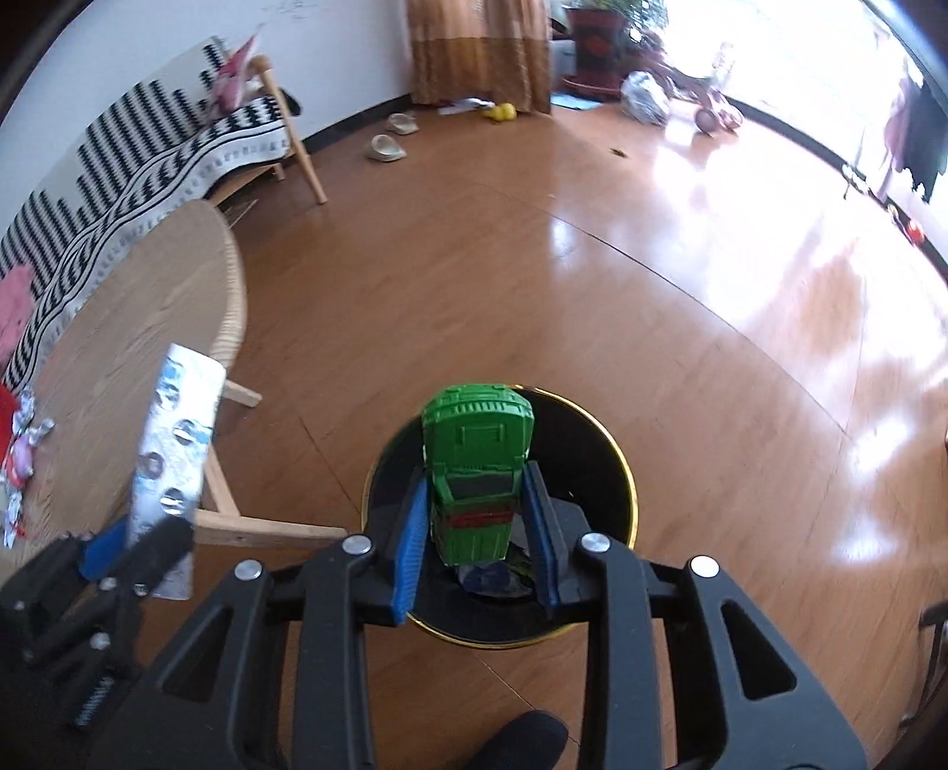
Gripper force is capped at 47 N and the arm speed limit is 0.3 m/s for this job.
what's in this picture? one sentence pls A gripper is holding a green toy car over a round dark bin with a gold-coloured rim, in a room with a shiny brown floor.
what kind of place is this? a room in a home
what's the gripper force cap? The gripper force is capped at 47 N.
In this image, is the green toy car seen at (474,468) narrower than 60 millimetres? Yes
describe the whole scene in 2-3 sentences A black gripper with blue pads holds a green toy vehicle above a dark round container on a glossy brown floor. To the left are a wooden table, a second gripper holding a silver strip, and a seat draped in a black and white patterned cover. At the back there are a brown curtain, a pair of light shoes, a potted plant and bright light coming in from the right.
